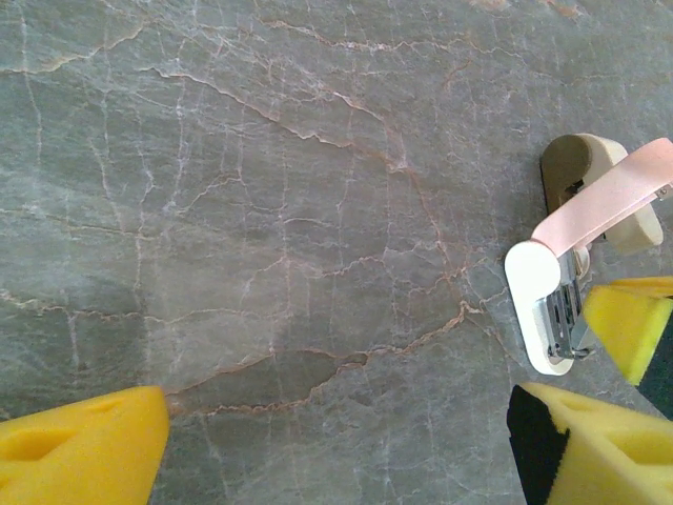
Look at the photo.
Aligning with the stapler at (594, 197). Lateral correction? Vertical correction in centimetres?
The gripper is lined up with the stapler at (594, 197) once it moves 10.2 cm right and 2.1 cm up.

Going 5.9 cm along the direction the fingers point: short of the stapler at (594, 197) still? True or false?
True.

